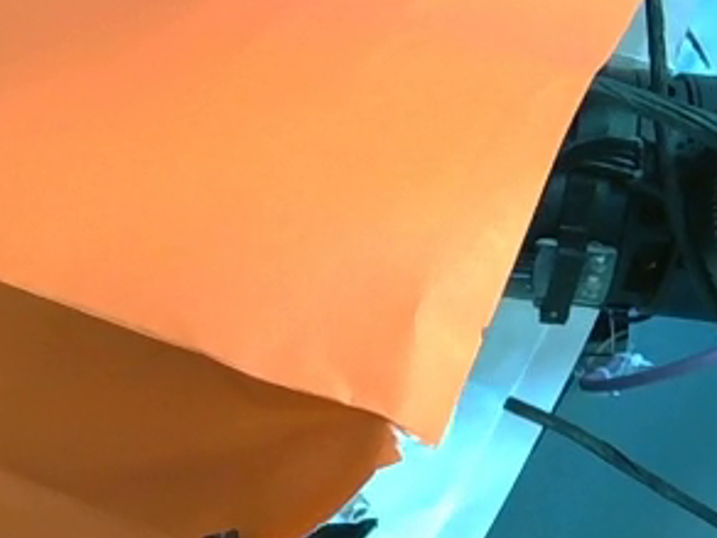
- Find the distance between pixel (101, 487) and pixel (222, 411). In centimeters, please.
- approx 3.6 cm
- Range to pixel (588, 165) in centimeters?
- Close to 21.9 cm.
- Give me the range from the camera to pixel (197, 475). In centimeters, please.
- I'd say 13.8 cm.
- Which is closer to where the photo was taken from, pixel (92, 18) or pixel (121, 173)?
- That would be pixel (121, 173).
